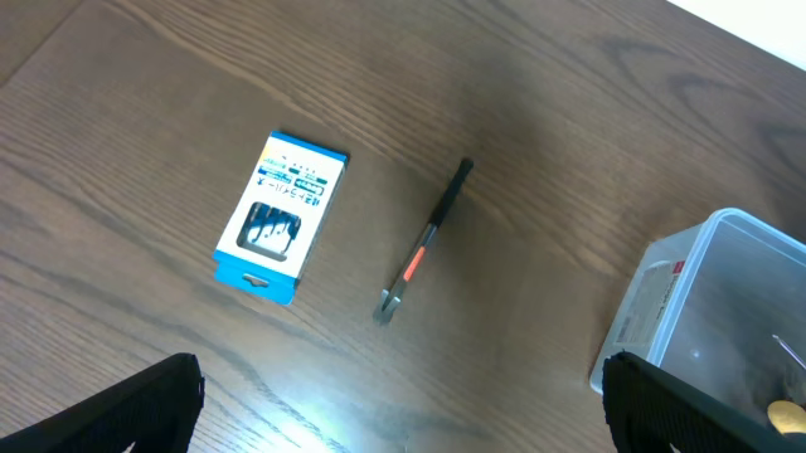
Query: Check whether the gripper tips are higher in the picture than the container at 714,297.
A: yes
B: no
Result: B: no
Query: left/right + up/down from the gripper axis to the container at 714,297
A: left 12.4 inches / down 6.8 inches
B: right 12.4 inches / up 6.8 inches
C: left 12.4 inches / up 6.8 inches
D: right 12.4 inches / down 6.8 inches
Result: D: right 12.4 inches / down 6.8 inches
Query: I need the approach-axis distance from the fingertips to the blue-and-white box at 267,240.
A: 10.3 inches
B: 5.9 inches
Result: A: 10.3 inches
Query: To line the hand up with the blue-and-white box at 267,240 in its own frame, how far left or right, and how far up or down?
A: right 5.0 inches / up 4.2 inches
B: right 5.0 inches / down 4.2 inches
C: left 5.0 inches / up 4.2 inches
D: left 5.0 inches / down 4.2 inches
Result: D: left 5.0 inches / down 4.2 inches
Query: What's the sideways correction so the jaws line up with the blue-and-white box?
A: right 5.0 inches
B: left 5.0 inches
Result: B: left 5.0 inches
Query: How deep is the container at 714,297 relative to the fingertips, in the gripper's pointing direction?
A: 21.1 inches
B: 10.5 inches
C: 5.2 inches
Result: B: 10.5 inches
